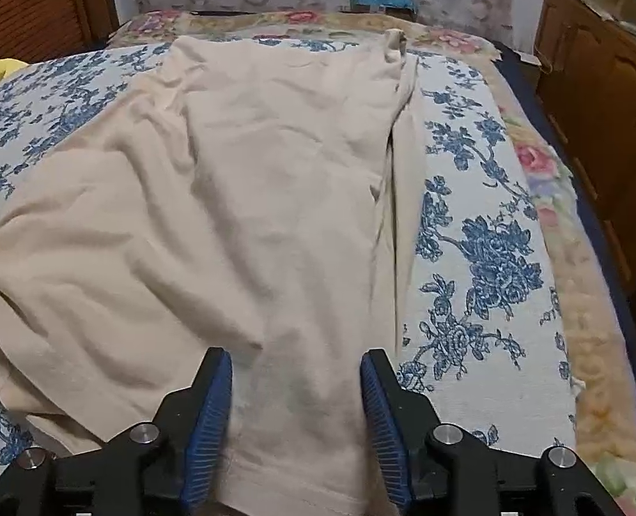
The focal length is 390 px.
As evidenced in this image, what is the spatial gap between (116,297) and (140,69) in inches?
14.13

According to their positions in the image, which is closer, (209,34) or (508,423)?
(508,423)

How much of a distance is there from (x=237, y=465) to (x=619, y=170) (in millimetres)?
1464

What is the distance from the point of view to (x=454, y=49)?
1151mm

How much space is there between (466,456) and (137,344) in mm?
139

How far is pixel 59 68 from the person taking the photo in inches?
17.67

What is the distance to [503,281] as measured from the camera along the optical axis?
19.4cm

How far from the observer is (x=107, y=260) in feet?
0.556

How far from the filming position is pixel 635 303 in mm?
974

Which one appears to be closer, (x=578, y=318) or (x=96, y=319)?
(x=96, y=319)

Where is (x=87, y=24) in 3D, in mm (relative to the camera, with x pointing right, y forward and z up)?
(-853, 1117, 884)

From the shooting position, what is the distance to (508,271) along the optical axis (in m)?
0.198

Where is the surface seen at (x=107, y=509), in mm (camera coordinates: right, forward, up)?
(-38, 54, -46)

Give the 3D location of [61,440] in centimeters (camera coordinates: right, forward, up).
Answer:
(-10.5, 12.6, -7.6)

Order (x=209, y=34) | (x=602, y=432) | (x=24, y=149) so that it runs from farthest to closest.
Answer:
(x=209, y=34) > (x=602, y=432) > (x=24, y=149)

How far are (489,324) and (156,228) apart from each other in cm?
16.8

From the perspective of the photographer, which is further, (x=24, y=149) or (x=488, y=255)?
(x=24, y=149)

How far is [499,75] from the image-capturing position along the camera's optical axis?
105.3 centimetres

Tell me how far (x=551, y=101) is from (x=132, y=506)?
6.815 feet

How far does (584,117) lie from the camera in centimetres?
127.3

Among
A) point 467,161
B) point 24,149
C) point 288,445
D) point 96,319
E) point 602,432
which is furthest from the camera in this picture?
point 602,432

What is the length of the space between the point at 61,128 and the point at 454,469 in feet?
1.400

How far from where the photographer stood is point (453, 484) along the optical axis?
66mm
